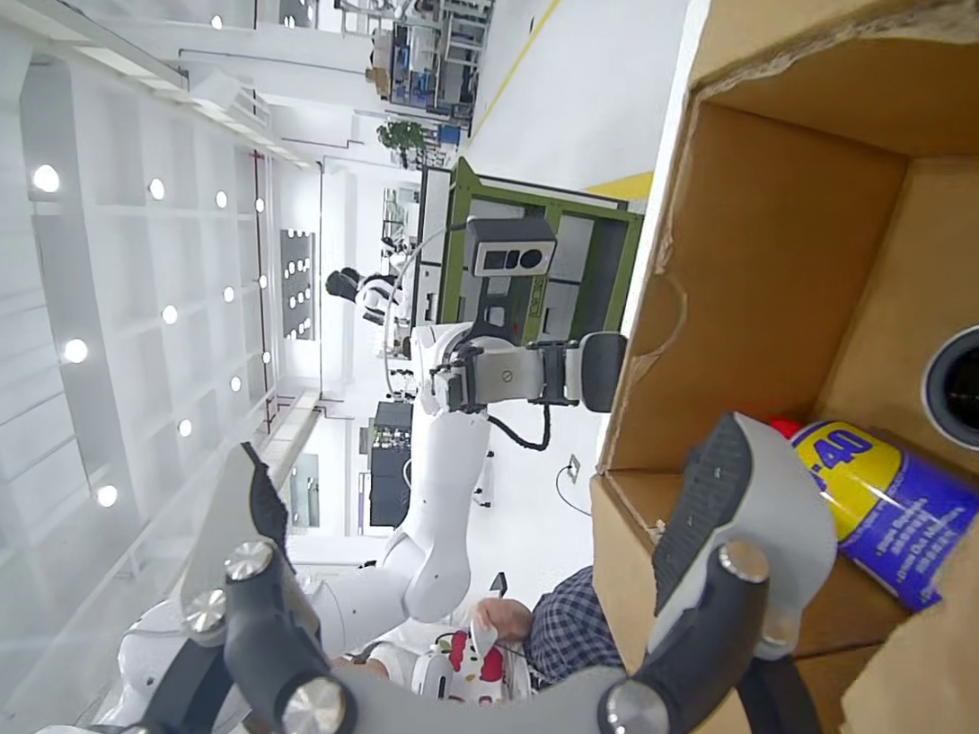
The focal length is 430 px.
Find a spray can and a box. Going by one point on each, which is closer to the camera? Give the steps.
Spray can: at (888, 510), depth ~ 19.0 cm
Box: at (745, 231), depth ~ 23.3 cm
Comparison: 19.0 < 23.3
Answer: spray can
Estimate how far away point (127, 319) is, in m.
4.27
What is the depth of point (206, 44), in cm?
430.7
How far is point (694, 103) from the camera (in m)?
0.21
